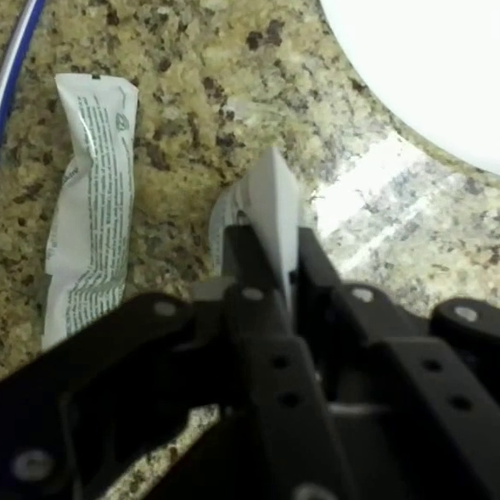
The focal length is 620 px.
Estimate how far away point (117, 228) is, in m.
0.307
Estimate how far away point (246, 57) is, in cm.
32.1
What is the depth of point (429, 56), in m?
0.312
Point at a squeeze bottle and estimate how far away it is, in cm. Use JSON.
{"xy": [273, 186], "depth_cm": 15.9}
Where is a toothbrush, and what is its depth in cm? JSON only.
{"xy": [3, 109], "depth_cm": 32.8}
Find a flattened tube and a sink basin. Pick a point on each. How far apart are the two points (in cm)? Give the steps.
Flattened tube: pixel (92, 211), depth: about 30.5 cm
Sink basin: pixel (453, 58), depth: about 31.1 cm
Gap across the image: about 19.5 cm
Depth gap = 31.1 - 30.5 = 0.6 cm
Total distance = sqrt(gap across the image^2 + depth gap^2) = sqrt(19.5^2 + 0.6^2) = 19.5 cm
